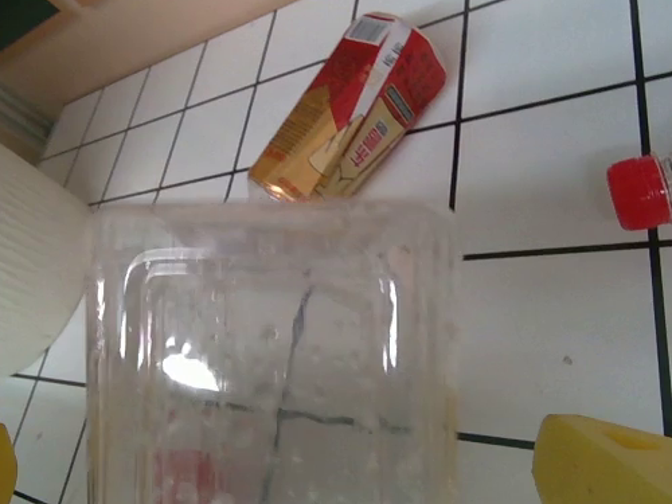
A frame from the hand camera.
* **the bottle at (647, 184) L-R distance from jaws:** right: 16.2 centimetres
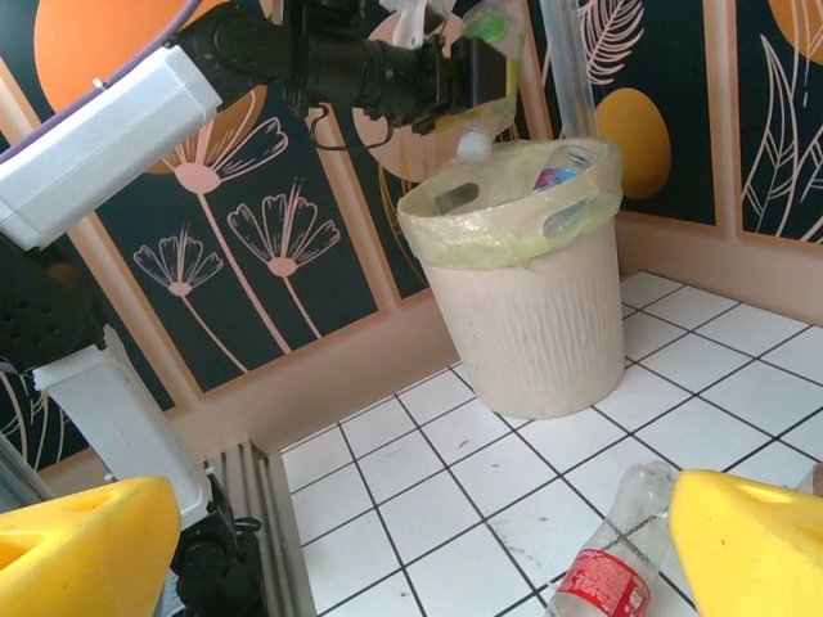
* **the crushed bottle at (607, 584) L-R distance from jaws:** right: 14.9 centimetres
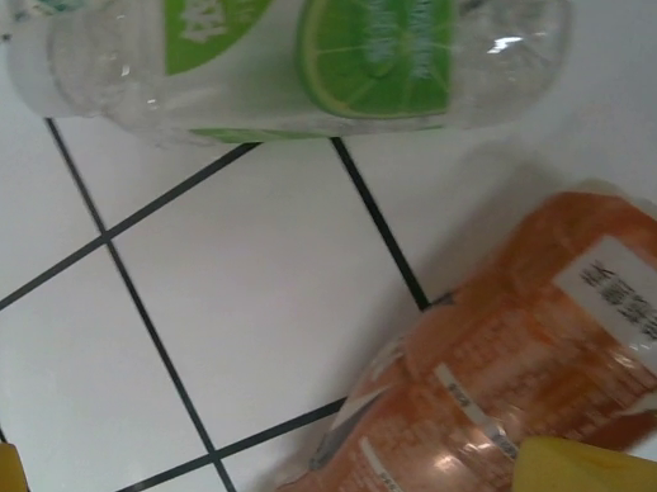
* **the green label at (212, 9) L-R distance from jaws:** left: 1.3 centimetres
